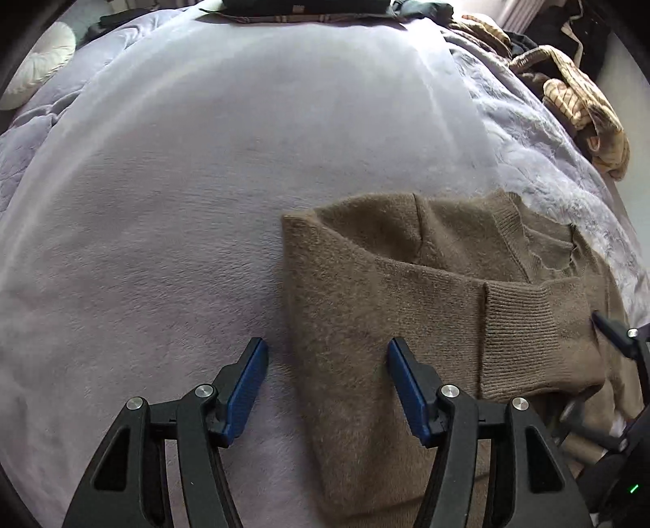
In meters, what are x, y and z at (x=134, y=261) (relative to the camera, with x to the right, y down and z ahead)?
(-0.106, -0.008, 0.108)

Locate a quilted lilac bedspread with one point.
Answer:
(540,162)

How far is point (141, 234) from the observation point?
0.112 meters

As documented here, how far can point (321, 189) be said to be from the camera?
139 millimetres

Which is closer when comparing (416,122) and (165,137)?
(165,137)

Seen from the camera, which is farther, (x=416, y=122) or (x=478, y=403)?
(x=416, y=122)

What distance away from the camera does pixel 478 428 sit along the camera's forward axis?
0.054 metres

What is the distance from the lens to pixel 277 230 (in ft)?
0.418

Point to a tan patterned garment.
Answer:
(576,101)

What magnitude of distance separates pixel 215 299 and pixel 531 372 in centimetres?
20.2

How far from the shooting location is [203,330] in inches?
4.28

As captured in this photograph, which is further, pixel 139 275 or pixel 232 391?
pixel 139 275

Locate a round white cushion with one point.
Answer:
[36, 68]

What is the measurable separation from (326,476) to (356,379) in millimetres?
54

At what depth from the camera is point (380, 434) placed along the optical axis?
101mm

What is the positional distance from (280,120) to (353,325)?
0.143 m

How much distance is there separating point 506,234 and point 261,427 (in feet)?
0.689

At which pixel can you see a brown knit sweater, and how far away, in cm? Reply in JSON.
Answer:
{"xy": [406, 284], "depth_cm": 13.0}

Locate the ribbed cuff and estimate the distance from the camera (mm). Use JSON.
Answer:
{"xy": [516, 332], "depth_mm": 129}

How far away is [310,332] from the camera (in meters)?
0.106

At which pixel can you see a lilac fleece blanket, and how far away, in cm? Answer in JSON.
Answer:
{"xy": [183, 202], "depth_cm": 12.1}

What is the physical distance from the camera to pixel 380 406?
0.105 m

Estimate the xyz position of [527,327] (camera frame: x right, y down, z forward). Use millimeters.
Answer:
(139, 35, 130)
